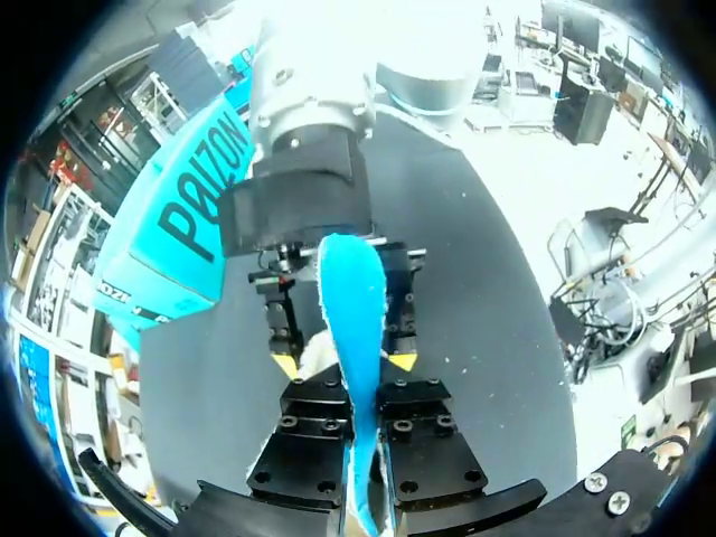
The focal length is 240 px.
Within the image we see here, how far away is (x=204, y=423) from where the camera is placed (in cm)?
21.1

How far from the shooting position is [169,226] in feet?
0.661

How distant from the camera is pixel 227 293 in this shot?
27.9 cm

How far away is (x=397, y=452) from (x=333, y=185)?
0.351 ft

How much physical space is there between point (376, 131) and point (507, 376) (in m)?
0.386

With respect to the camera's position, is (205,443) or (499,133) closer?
(205,443)

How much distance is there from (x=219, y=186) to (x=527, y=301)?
0.441 m

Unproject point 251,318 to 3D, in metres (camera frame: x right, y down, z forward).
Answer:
(-0.139, 0.048, 0.253)

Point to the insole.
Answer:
[352,302]

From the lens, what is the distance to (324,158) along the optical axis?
0.099 metres

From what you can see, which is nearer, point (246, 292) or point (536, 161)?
point (246, 292)

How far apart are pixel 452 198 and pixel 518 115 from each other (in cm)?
166.7

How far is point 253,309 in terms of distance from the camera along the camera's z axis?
257 mm

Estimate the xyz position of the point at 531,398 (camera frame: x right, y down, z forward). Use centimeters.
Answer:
(14.2, 10.6, 14.9)

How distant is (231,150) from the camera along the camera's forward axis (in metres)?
0.340

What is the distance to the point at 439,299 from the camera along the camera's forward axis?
20.9 centimetres

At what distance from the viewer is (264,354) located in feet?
0.756

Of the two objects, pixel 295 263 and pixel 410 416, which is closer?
pixel 410 416
